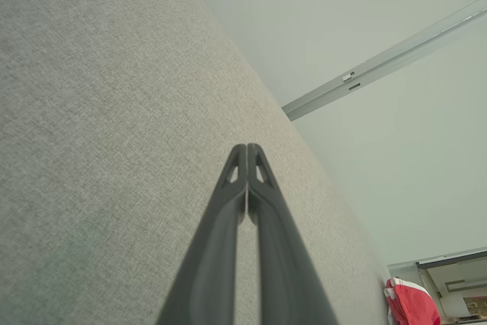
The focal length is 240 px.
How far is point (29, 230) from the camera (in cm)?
11.4
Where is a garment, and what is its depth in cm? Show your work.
Location: (410, 305)
Edge pixels: (387, 301), (434, 301)
Size in pixels = 434 - 387 = 47 px
Actual size ≈ 9.2 cm
Depth = focal length * actual size / size in pixels = 240 * 9.2 / 47 = 47.0 cm
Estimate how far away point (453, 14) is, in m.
0.581
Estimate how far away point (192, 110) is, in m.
0.234
